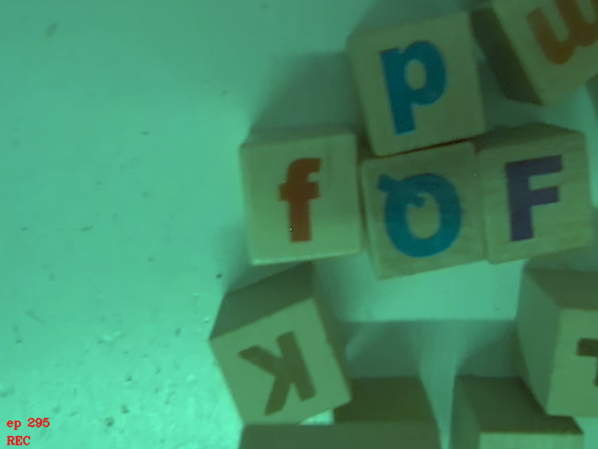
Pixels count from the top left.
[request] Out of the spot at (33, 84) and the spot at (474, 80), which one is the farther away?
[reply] spot at (33, 84)
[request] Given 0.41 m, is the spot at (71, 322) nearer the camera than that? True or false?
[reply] true
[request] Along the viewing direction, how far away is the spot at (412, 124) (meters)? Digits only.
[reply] 0.16
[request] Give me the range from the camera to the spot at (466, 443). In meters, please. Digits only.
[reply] 0.19
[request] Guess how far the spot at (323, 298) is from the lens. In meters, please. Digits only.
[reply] 0.18
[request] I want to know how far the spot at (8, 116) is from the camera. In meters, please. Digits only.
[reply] 0.19
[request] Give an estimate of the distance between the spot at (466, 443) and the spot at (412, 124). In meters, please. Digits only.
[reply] 0.09
